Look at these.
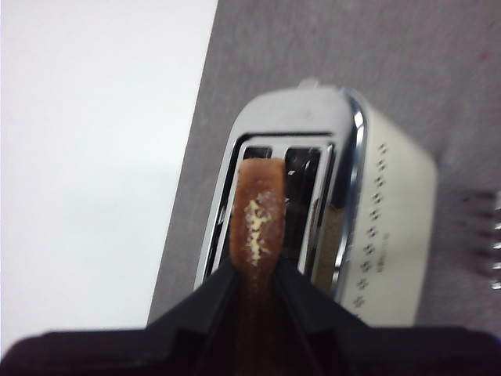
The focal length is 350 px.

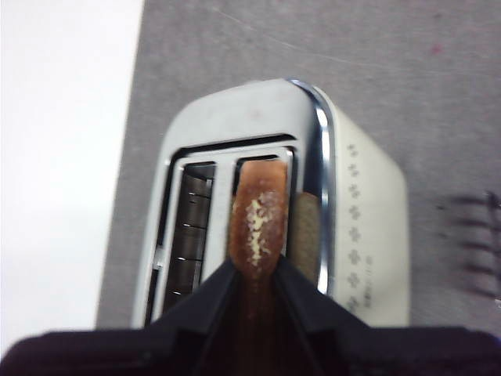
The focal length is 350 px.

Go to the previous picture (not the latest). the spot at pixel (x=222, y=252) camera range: 35.2 centimeters
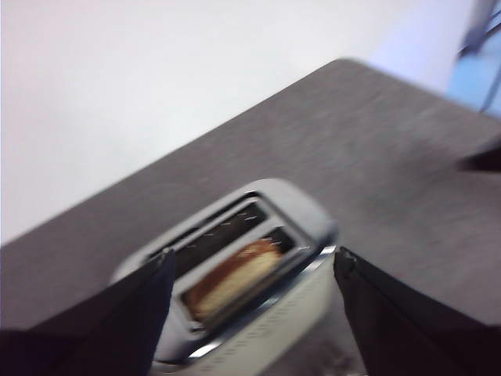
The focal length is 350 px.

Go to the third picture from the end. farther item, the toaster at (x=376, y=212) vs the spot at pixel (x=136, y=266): The spot at pixel (x=136, y=266)
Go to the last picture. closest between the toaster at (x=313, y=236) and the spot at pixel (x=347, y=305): The spot at pixel (x=347, y=305)
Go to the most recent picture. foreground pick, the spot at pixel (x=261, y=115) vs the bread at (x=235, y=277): The bread at (x=235, y=277)
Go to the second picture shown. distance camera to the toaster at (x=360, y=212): 23.4 centimeters
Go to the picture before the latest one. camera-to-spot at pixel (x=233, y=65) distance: 53.8 centimeters
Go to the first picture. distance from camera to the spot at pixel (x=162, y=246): 72.1 centimeters
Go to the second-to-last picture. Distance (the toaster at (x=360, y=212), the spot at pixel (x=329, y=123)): 6.2 centimeters
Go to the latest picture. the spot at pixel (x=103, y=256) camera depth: 65.2 centimeters
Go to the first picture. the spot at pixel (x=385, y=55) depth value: 48.5 centimeters
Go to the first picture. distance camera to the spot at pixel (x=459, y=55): 41.4 centimeters
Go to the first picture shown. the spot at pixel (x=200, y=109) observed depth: 74.7 centimeters
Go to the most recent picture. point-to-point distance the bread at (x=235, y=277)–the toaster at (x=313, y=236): 10.4 centimeters
